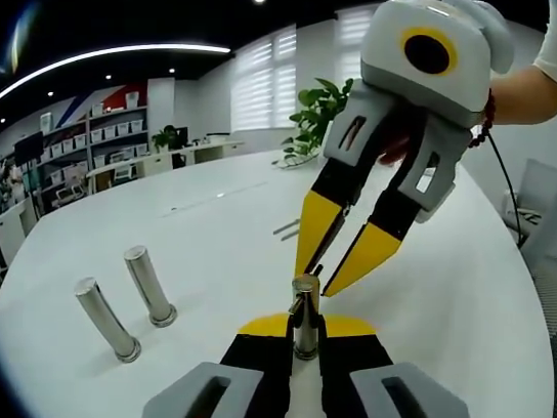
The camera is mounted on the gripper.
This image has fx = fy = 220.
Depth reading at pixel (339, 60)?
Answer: about 2.24 meters
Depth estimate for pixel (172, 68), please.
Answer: about 3.94 meters
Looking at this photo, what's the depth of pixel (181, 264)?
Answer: about 0.22 meters
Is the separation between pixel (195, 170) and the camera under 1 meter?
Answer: yes
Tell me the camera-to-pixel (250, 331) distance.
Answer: about 0.08 meters
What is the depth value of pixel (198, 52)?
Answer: about 3.66 meters
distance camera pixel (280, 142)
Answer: about 3.31 meters
